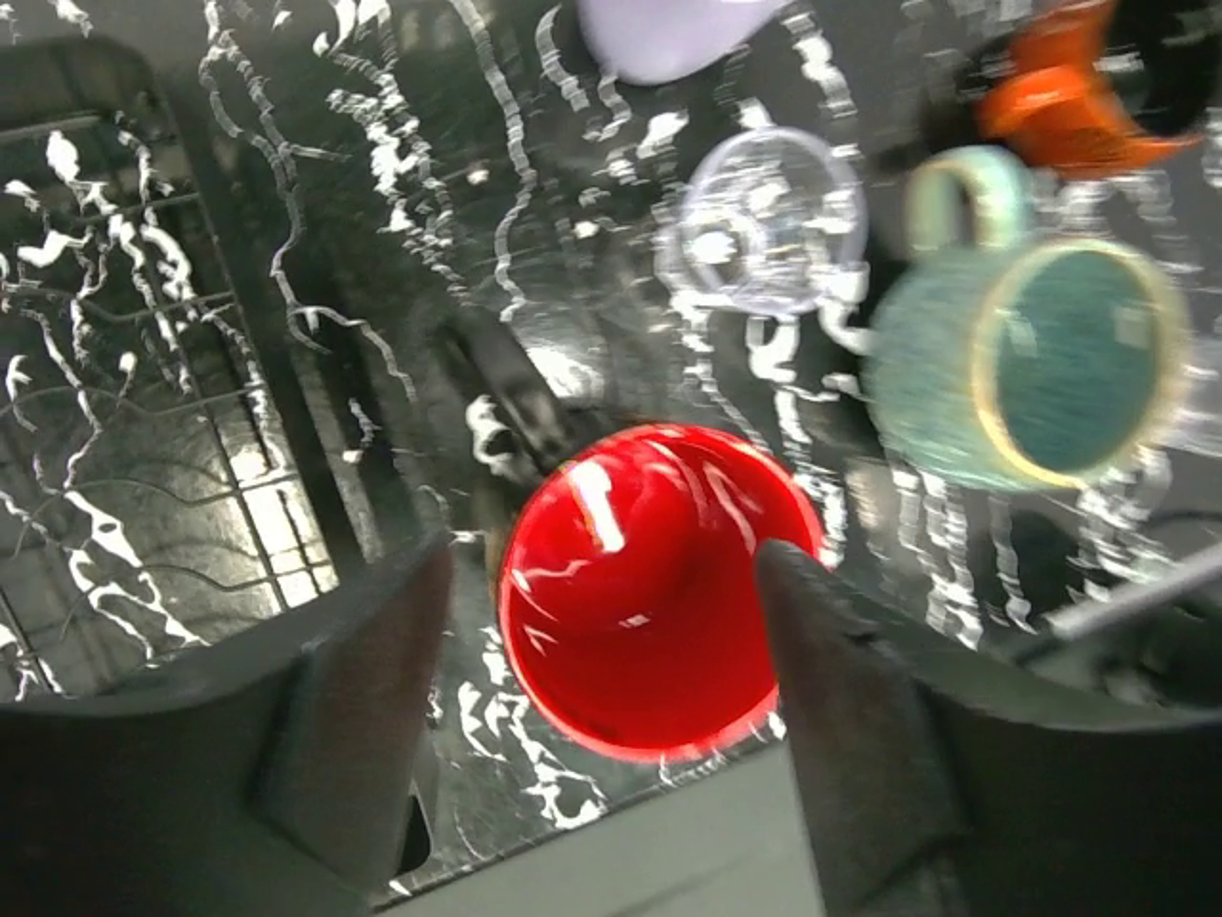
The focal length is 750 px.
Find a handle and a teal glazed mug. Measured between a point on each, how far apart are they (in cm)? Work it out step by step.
Handle: at (990, 172), depth ≈ 27.7 cm
Teal glazed mug: at (1028, 354), depth ≈ 34.6 cm
Difference across the image ≈ 7.8 cm
Depth difference = 34.6 − 27.7 = 6.9 cm
Total distance = √(difference across the image² + depth difference²) = √(7.8² + 6.9²) = 10.4 cm
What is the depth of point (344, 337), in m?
0.30
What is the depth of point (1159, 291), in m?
0.28
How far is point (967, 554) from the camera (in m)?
0.38
